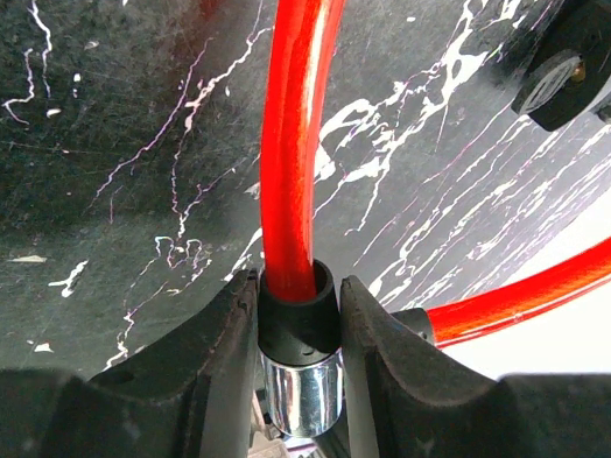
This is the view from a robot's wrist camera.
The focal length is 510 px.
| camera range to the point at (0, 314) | 139 millimeters |
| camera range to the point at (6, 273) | 129 millimeters |
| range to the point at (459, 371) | 78 millimeters |
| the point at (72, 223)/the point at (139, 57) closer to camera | the point at (139, 57) |
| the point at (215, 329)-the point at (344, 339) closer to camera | the point at (215, 329) |
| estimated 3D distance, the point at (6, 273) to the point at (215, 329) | 67 millimeters |
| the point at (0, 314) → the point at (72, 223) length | 37 millimeters |
